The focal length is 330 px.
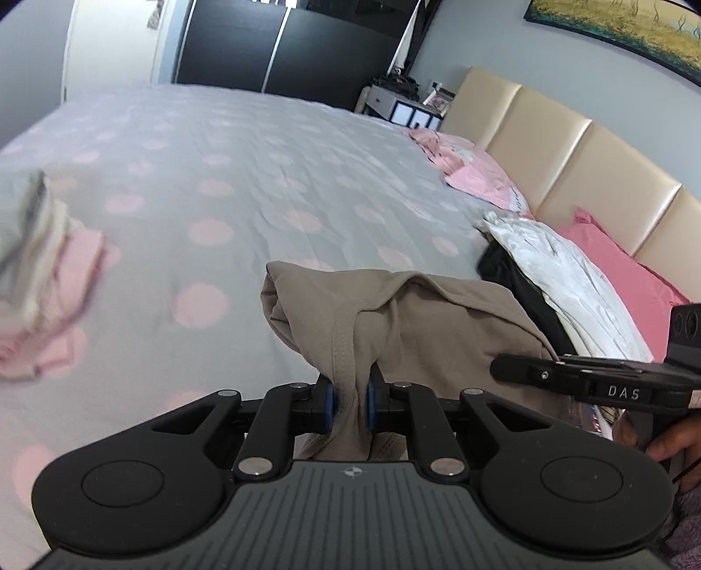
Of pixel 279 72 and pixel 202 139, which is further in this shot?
pixel 279 72

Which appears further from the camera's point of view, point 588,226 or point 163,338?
point 588,226

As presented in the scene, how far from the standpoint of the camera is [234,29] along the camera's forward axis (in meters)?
1.65

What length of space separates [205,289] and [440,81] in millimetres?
2302

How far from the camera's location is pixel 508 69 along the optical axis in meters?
1.37

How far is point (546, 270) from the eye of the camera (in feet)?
2.37

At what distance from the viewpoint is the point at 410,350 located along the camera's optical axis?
0.533ft

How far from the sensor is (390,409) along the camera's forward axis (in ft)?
0.31

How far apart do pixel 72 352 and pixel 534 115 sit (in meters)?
1.71

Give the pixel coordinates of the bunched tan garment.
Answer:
(407,324)

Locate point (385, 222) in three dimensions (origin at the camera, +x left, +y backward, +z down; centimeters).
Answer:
(-7.3, -70.4, -15.7)

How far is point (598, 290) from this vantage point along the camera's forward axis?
0.69 m

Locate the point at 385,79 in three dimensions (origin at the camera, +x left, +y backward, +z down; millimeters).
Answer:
(-253, -2084, -1618)

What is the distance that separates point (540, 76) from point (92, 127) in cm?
189.7

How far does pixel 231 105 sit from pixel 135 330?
108.3 cm

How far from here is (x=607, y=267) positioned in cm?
75.4

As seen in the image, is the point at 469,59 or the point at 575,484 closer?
the point at 575,484

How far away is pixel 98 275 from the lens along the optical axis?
33.7 cm
